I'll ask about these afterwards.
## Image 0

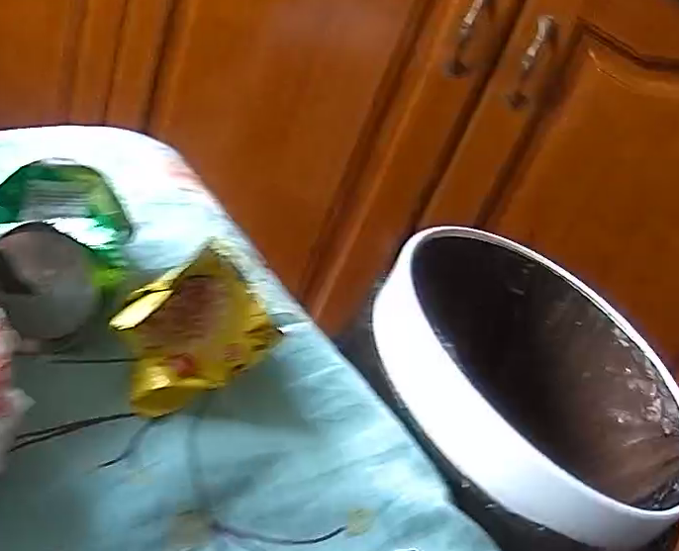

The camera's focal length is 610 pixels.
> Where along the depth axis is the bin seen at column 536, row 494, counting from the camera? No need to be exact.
Roughly 225 millimeters
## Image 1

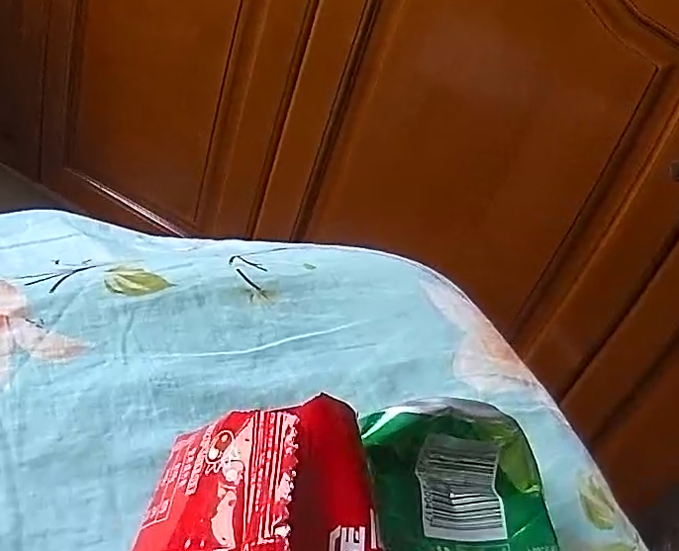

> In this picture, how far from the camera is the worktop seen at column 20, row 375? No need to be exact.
Roughly 187 millimeters
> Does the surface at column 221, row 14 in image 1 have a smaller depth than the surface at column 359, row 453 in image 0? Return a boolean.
False
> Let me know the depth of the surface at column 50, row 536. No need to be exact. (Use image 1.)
Roughly 146 millimeters
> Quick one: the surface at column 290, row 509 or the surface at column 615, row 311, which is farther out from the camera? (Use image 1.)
The surface at column 615, row 311
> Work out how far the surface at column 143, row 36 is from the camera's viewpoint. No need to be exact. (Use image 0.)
Roughly 745 millimeters
